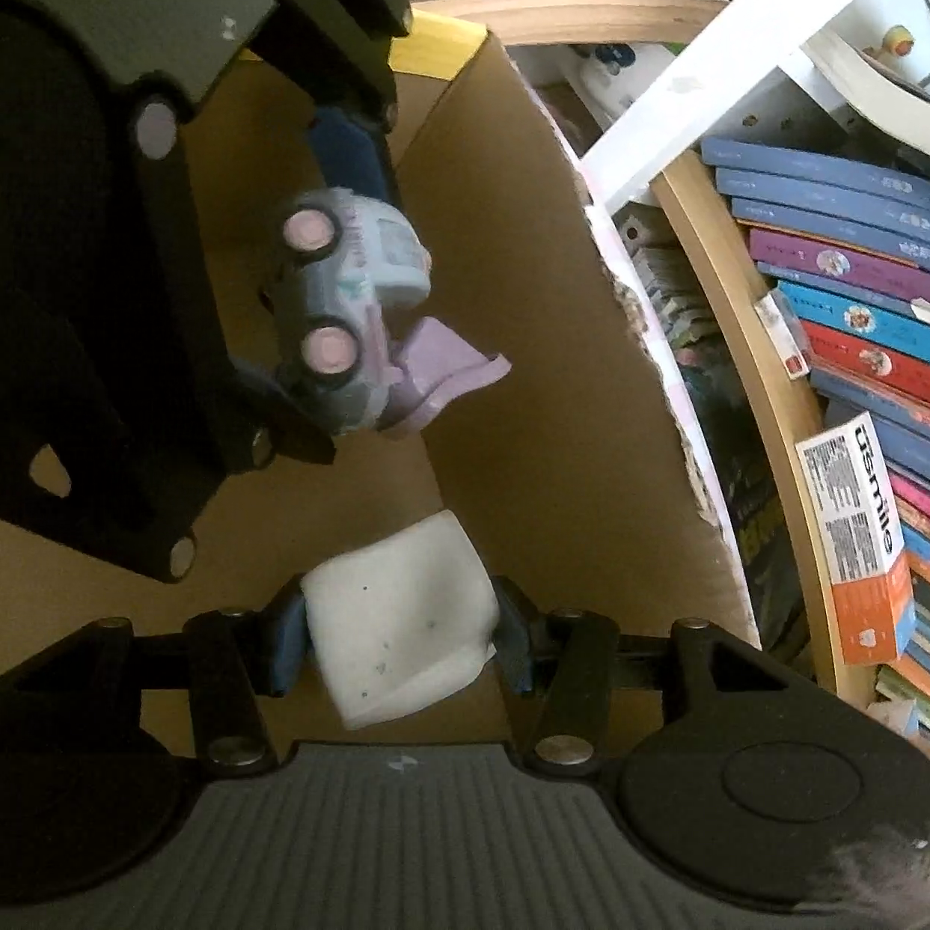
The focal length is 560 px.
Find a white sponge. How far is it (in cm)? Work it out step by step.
Pixel: (402, 613)
Endpoints: (317, 660), (491, 584)
Span in pixels = sqrt((491 - 317)^2 + (660 - 584)^2) = 190 px
Real span ≈ 4.5 cm
Distance from the camera = focal length * real span / span in pixels = 560 * 4.5 / 190 = 13.3 cm
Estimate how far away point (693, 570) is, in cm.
11.2
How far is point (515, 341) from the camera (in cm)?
15.5
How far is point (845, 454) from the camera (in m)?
0.237
